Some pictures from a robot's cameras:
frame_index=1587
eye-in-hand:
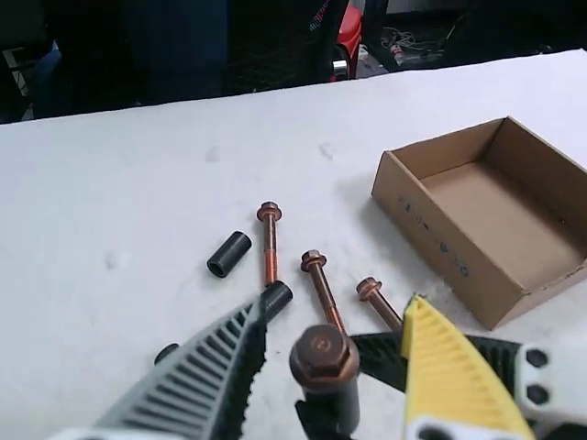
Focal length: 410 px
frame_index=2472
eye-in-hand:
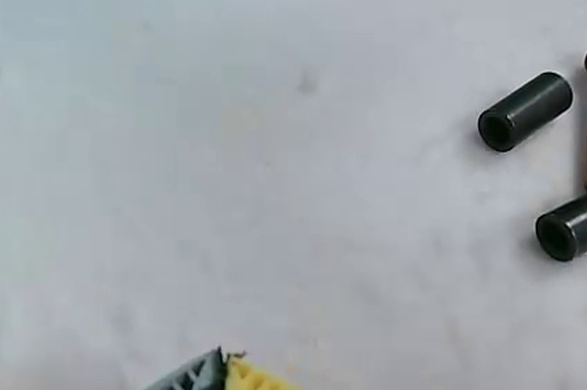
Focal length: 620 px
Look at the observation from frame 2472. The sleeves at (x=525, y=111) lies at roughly 23 cm from the camera.
